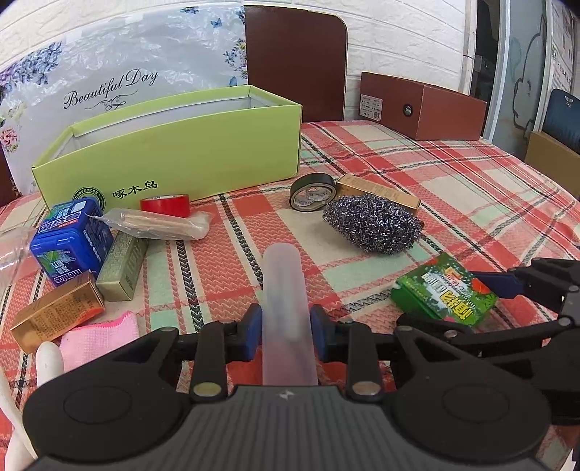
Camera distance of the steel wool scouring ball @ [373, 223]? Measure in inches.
I'd say 7.5 inches.
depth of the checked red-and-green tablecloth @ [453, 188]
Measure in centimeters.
Depth: 30.9 centimeters.
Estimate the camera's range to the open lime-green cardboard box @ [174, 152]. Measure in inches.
I'd say 8.7 inches.
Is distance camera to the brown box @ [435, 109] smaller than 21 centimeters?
Nope
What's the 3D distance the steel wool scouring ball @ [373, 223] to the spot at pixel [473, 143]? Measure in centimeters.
Roughly 53.0 centimeters.
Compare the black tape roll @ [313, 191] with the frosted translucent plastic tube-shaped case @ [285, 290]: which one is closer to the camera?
Going with the frosted translucent plastic tube-shaped case.
